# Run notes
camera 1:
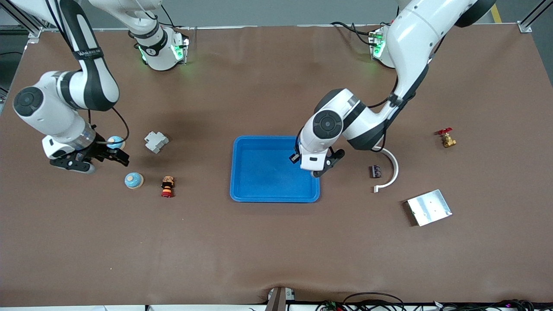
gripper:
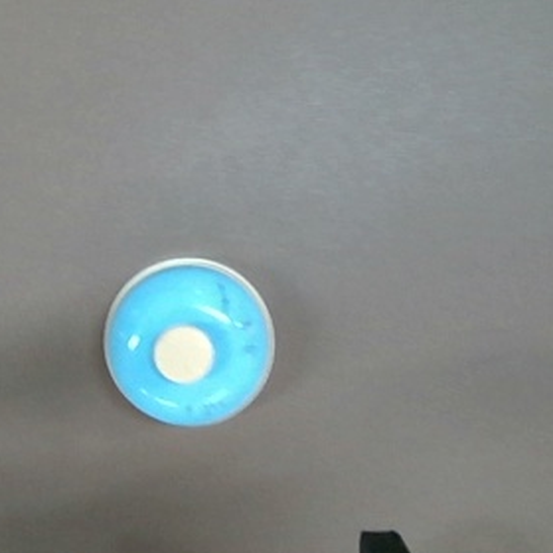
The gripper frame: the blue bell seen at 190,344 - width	6 cm
